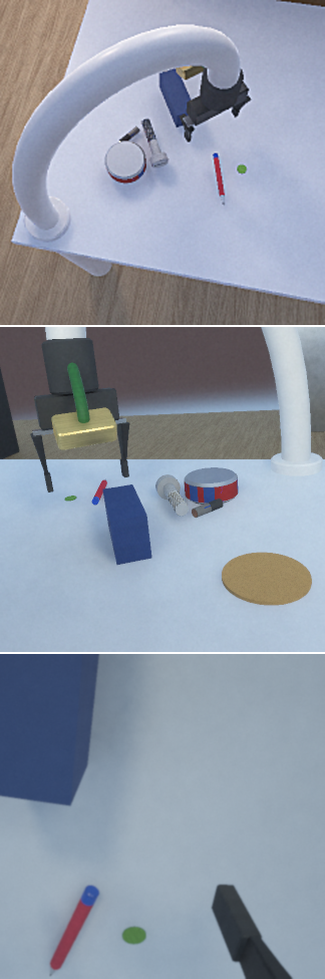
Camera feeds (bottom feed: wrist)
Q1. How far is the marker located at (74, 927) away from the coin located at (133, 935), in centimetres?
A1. 5.2 cm.

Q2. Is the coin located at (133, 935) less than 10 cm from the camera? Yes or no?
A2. No.

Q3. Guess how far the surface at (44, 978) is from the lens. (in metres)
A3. 0.217 m.

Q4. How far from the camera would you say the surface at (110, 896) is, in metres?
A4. 0.182 m.

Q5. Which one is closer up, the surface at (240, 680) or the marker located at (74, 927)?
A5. The surface at (240, 680).

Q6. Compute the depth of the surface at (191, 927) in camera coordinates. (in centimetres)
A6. 21.0 cm.

